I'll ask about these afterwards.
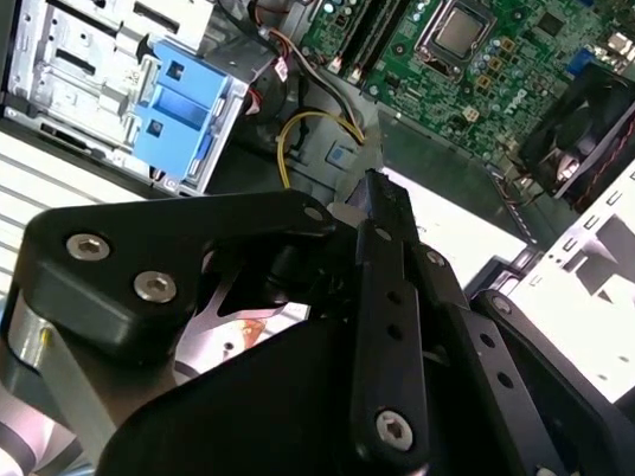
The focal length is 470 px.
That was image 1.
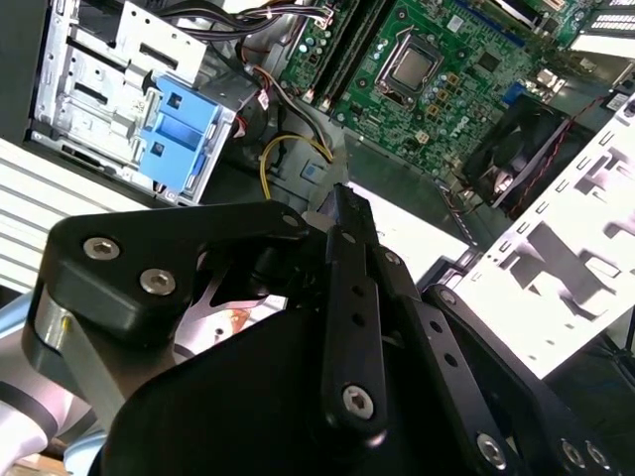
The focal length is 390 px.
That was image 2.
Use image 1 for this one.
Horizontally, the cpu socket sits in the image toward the right.
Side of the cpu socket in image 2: right.
